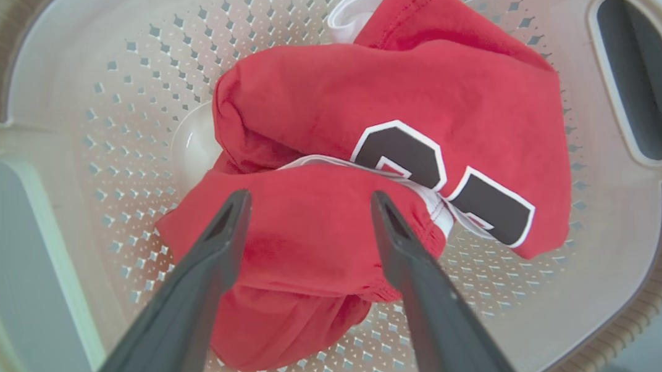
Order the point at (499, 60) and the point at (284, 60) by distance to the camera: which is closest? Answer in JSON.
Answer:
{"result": "point at (499, 60)"}
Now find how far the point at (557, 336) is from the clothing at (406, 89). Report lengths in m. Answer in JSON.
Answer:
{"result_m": 0.145}
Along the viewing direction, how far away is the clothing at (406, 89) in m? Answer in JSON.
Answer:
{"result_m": 0.147}
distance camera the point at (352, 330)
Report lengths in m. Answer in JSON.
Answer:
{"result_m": 0.185}
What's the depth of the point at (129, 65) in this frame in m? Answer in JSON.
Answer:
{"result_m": 0.144}
